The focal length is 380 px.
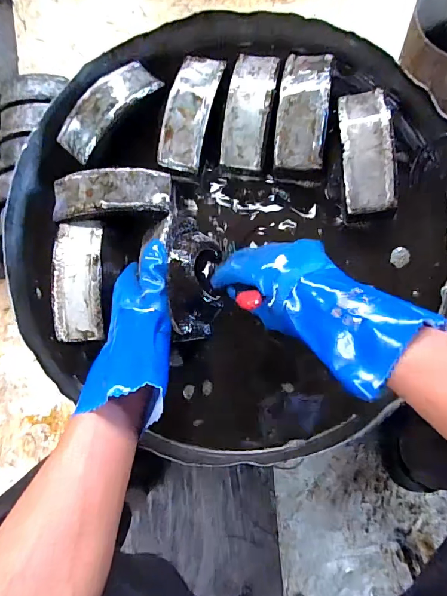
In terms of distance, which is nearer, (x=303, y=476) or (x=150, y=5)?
(x=303, y=476)

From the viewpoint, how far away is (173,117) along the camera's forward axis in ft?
1.645

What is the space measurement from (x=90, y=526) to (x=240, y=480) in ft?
1.729

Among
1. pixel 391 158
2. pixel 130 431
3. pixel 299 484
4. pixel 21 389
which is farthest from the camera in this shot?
pixel 21 389

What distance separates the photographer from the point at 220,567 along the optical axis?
2.465 ft

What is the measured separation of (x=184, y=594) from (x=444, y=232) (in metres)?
0.530

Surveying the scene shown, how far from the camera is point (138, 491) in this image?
62.3 cm

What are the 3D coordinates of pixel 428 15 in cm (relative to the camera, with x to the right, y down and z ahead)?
(43.0, -59.4, 80.6)

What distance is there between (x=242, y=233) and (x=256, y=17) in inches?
11.35

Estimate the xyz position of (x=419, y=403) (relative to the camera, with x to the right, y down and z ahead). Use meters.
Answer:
(0.153, 0.082, 0.299)

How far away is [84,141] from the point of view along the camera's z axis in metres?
0.516

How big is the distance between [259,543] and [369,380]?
595 millimetres

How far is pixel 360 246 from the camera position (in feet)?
1.622

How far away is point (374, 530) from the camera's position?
0.727 meters

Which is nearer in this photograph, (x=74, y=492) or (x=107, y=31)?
(x=74, y=492)

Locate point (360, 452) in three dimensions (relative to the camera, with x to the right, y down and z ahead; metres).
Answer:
(0.268, 0.304, 0.750)

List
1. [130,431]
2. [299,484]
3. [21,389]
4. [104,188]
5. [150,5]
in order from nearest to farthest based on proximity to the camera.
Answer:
[130,431], [104,188], [299,484], [21,389], [150,5]

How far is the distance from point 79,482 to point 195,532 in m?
0.573

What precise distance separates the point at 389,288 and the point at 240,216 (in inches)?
8.46

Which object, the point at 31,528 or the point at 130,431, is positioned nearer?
the point at 31,528

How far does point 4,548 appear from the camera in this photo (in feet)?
0.908

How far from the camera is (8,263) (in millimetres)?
488

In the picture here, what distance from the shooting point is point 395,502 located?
738 mm
